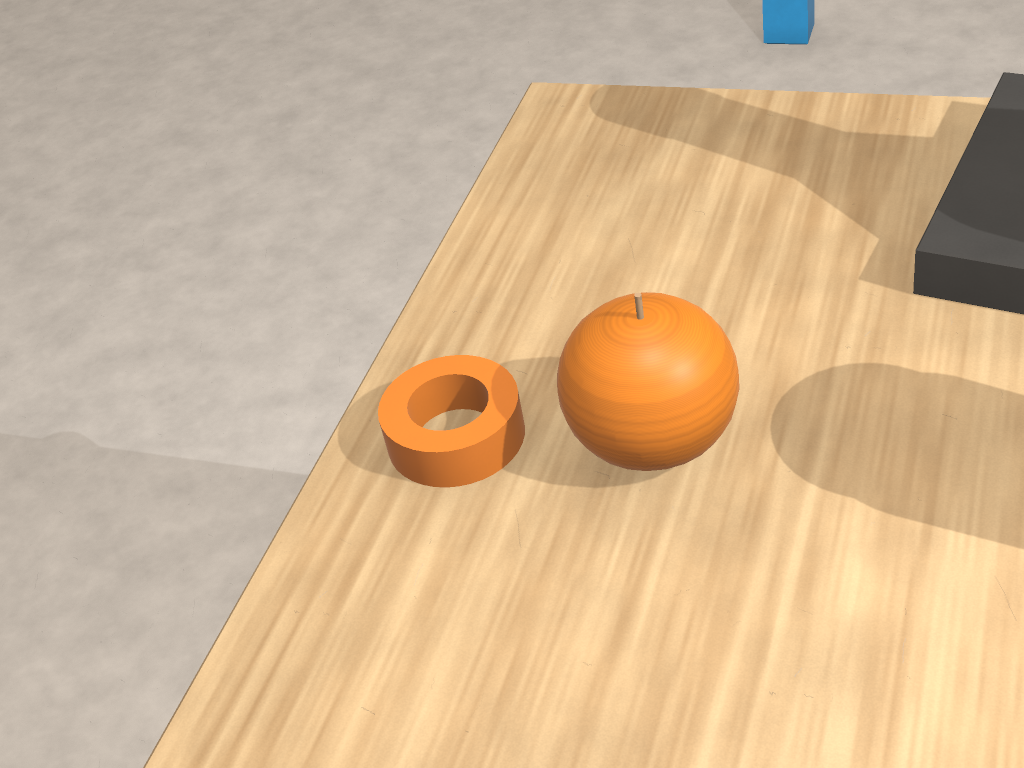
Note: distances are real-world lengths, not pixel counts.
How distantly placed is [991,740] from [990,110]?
31.6 centimetres

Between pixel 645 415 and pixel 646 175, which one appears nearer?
pixel 645 415

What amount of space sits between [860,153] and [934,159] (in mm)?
34

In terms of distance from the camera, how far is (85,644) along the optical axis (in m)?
1.627

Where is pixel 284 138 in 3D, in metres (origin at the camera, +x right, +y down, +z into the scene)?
(-0.390, -0.421, 2.415)

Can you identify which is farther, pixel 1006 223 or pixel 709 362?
pixel 1006 223

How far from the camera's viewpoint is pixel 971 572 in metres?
0.471

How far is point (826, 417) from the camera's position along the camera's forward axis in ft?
1.754

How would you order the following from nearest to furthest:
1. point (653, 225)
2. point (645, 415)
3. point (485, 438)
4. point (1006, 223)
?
point (645, 415)
point (485, 438)
point (1006, 223)
point (653, 225)

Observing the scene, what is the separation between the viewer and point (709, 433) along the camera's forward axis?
0.499 meters

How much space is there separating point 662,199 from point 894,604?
0.255 m

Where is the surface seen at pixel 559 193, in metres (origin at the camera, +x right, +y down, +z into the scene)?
(0.023, -0.091, 0.673)

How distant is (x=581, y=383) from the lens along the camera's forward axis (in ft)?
1.632

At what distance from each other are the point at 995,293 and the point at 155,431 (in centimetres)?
149.3

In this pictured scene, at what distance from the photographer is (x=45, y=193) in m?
2.396

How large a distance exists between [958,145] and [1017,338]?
0.454 feet

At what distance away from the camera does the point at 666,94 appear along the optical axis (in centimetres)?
72.5

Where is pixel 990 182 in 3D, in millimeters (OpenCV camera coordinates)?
(200, -84, 590)

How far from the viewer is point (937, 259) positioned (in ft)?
1.846

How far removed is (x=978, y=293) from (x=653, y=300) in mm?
148

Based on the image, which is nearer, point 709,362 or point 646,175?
point 709,362

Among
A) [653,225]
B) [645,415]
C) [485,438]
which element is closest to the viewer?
[645,415]

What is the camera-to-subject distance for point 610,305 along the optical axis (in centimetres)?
51.1
